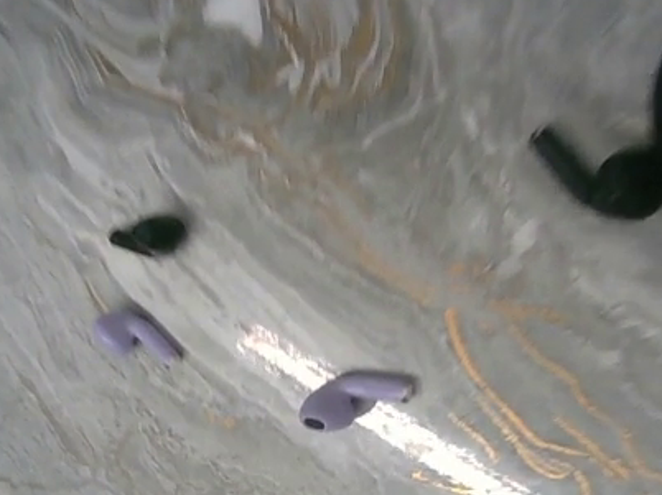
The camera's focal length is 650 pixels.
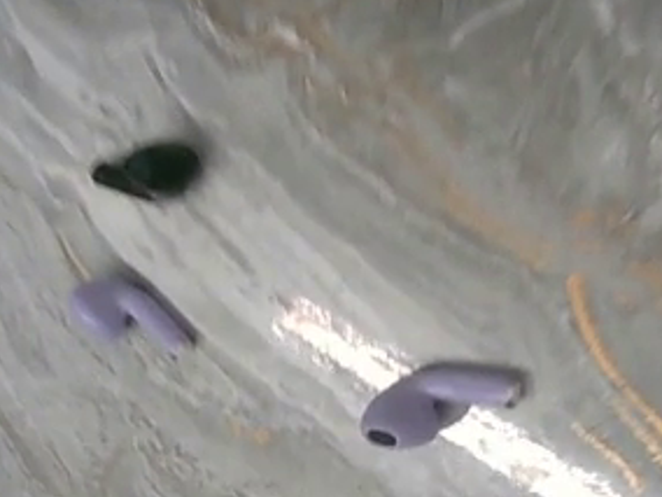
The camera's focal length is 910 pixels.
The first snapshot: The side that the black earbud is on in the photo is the left.
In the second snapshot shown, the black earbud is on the left.
